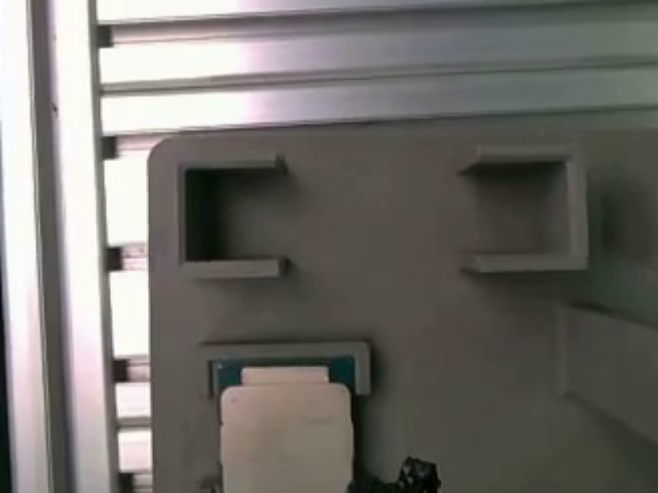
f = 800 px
**Question:** Check: the surface at [257, 97] nearer than 400 mm to camera? Return a boolean.
**Answer:** true

**Question:** Give me the range from the camera to the tray pocket at [285, 439]. Answer in millimetres. Roughly is fine. Just the number.
**Answer:** 264

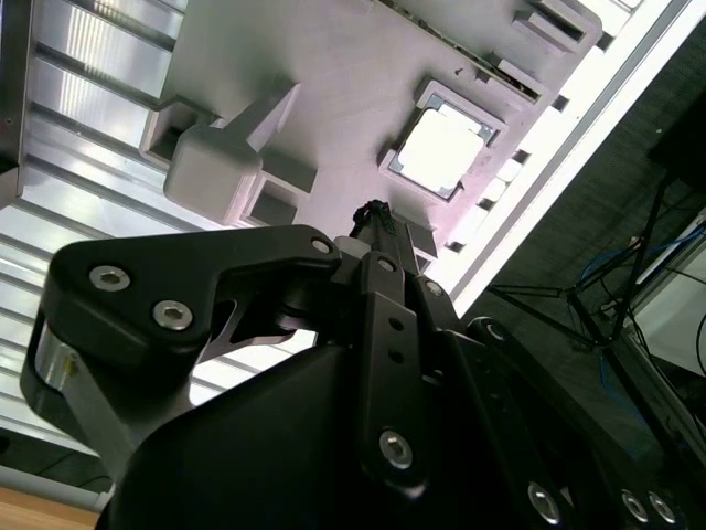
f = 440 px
**Question:** Check: the surface at [492, 103] nearer than 100 mm to camera? Return a boolean.
**Answer:** false

**Question:** Give me the range from the camera to the surface at [228, 427]. Answer in millimetres. Roughly is fine. Just the number.
**Answer:** 62

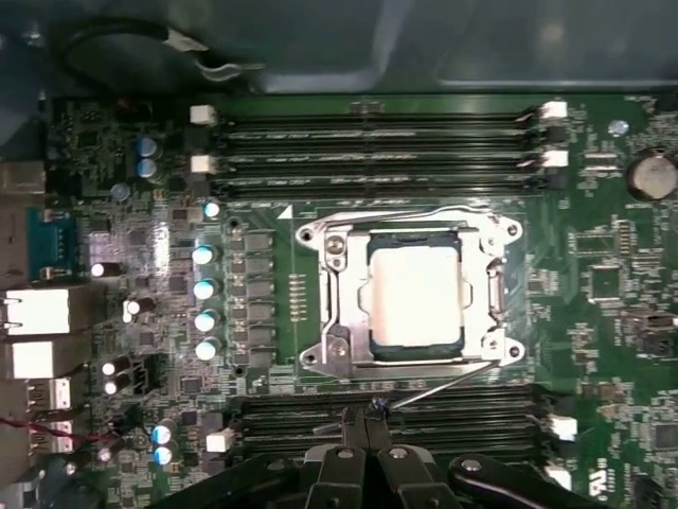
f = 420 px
**Question:** Check: the thin socket lever at [446, 385] nearer than 80 mm to camera? Return a boolean.
**Answer:** false

**Question:** Give me the range from the camera to the surface at [52, 241]. Answer in millimetres. Roughly is fine. Just the number.
**Answer:** 177

